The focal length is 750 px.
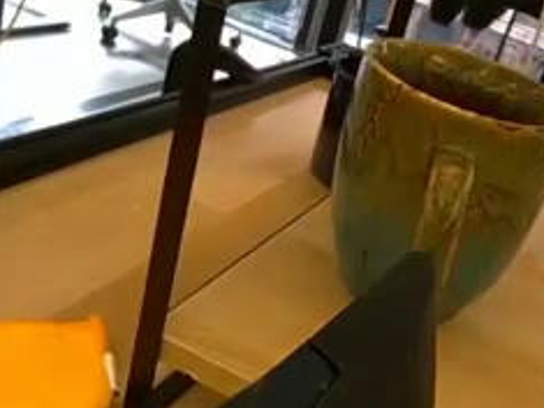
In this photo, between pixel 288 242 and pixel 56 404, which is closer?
pixel 56 404

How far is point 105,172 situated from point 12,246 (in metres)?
0.104

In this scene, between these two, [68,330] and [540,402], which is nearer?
[540,402]

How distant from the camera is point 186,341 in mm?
313

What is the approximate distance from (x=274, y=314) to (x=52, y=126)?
0.225 m

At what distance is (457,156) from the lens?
11.26 inches

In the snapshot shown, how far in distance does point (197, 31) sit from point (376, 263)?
0.134 meters

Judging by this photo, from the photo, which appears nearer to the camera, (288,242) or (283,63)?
(288,242)

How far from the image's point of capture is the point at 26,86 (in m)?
2.703

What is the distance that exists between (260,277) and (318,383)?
0.295m

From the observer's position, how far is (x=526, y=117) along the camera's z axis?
0.348 m

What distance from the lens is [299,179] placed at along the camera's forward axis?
1.852ft

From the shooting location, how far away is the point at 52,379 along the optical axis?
0.335 meters

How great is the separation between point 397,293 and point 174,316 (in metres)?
0.244

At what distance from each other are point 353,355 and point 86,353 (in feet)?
0.967

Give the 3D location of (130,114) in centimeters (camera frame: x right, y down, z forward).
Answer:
(-9.5, -6.3, 55.0)

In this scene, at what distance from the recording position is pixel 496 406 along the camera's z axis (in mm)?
309

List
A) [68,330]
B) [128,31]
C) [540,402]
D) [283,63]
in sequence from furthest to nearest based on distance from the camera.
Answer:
[128,31] > [283,63] > [68,330] > [540,402]

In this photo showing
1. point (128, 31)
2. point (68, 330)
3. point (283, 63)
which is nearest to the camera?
point (68, 330)

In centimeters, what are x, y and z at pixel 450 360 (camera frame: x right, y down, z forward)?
(8.0, 7.0, 33.1)

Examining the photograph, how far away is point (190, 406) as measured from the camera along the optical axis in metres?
0.342

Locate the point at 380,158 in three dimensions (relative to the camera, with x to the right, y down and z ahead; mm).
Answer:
(46, -19, 311)

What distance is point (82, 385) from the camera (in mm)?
333
